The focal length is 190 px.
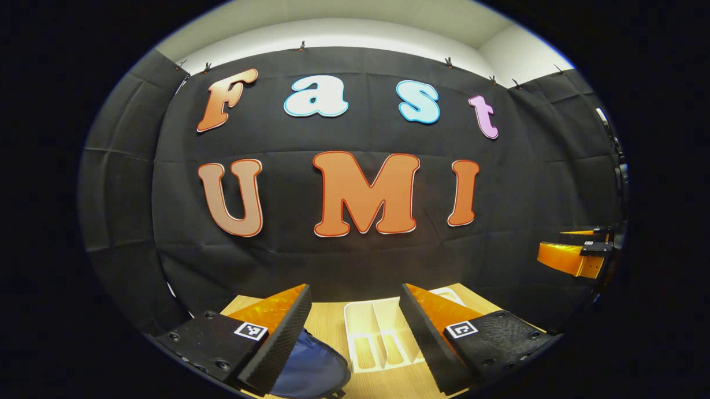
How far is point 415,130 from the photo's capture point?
2.105 ft

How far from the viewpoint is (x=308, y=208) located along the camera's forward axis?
2.062 feet

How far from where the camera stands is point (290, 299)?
11.3 cm

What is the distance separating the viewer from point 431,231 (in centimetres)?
70.0

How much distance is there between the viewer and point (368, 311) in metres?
0.494

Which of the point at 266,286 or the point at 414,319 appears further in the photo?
the point at 266,286

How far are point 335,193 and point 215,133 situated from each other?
0.576m

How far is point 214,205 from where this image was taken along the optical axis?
569 millimetres

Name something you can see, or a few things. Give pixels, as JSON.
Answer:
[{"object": "blue schoolbag", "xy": [309, 370]}]

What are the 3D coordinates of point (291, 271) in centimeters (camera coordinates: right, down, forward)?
(-25.4, 32.6, 65.9)

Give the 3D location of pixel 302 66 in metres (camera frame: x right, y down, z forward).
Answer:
(-0.226, -0.664, 0.583)

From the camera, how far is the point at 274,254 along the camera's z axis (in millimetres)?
637

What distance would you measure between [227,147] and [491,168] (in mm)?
1176

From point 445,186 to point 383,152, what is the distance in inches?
11.75

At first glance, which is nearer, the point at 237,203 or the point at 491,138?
the point at 237,203

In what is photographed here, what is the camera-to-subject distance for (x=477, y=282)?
809mm

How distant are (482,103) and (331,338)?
4.516ft
